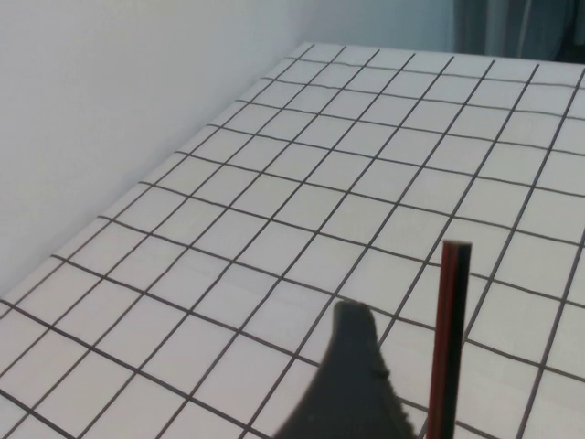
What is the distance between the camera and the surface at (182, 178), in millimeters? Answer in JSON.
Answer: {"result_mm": 448}
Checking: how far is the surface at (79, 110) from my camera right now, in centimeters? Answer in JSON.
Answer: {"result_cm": 40.0}
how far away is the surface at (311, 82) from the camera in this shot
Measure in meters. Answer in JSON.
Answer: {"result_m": 0.537}
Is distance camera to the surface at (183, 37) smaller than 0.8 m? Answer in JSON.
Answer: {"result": true}
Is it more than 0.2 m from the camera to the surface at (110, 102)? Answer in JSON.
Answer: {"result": true}
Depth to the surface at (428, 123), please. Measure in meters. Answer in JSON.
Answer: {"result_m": 0.453}
